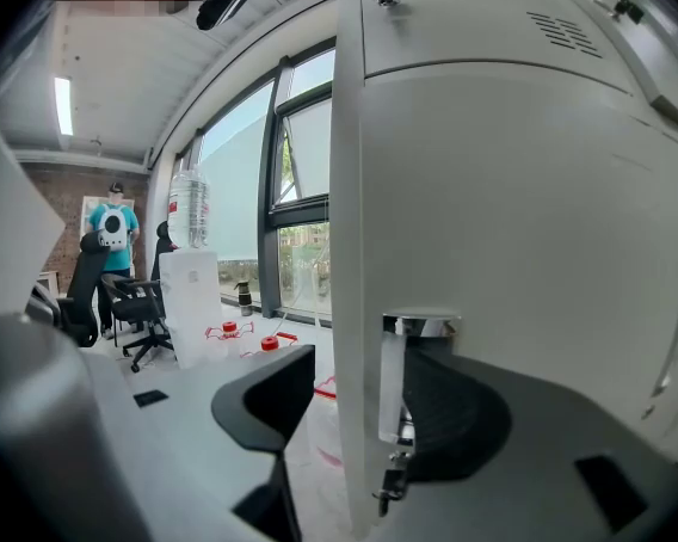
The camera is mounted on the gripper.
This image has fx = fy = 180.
Operator: Which sits further from the lens, the surface at (197, 265) or the locker door at (509, 193)?
Robot: surface at (197, 265)
Operator: Estimate how far from the lens the surface at (324, 331) is. (Unit: centimeters)
Robot: 95.8
Operator: depth of the surface at (472, 348)
(Unit: centimeters)
Robot: 10.4
Operator: From where this photo was taken, how far away is the surface at (418, 310)? (Unit: centimeters)
Robot: 10.6
Operator: Range to the surface at (522, 219)? (Unit: centimeters)
Robot: 7.0
Operator: Which is at a greater distance from the camera, the surface at (377, 377) or the surface at (242, 147)?
Robot: surface at (242, 147)
